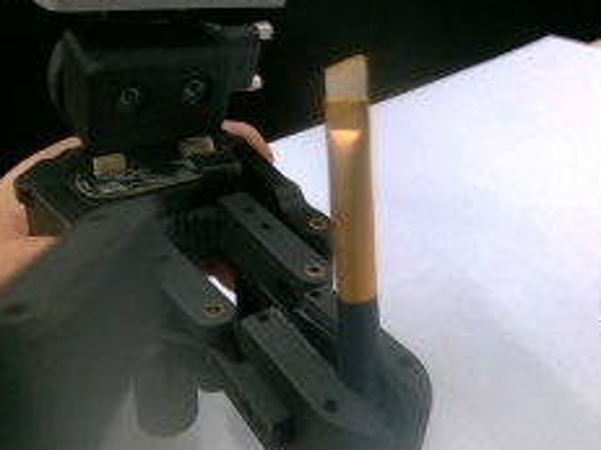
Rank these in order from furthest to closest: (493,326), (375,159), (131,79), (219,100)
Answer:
(375,159) > (493,326) > (219,100) > (131,79)

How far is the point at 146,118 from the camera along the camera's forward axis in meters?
0.170

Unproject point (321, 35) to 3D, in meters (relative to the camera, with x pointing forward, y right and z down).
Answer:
(1.056, 0.040, -0.362)

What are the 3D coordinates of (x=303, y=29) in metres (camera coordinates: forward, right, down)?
(1.040, 0.006, -0.366)

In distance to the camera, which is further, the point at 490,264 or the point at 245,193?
the point at 490,264

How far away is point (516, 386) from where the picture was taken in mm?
239

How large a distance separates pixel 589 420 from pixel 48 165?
0.705ft

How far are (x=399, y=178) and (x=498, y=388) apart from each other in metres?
0.187

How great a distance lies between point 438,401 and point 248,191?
0.425 ft

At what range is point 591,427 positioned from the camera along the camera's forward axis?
215 millimetres

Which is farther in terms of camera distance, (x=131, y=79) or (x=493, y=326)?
(x=493, y=326)

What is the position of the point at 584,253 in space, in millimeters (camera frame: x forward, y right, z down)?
(289, 149, 15)

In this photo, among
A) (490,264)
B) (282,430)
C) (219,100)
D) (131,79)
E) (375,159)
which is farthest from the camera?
(375,159)

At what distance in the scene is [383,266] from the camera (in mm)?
324

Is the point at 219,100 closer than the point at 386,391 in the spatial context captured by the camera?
No

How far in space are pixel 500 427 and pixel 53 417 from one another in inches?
8.03

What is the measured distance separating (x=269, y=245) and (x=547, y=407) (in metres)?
0.148

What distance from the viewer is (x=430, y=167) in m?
0.395

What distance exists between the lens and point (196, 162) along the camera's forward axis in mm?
175

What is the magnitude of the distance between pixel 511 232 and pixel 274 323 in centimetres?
23.4

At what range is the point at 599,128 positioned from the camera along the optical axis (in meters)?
0.378

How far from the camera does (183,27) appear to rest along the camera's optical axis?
6.68 inches

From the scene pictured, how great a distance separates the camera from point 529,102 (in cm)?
43.4
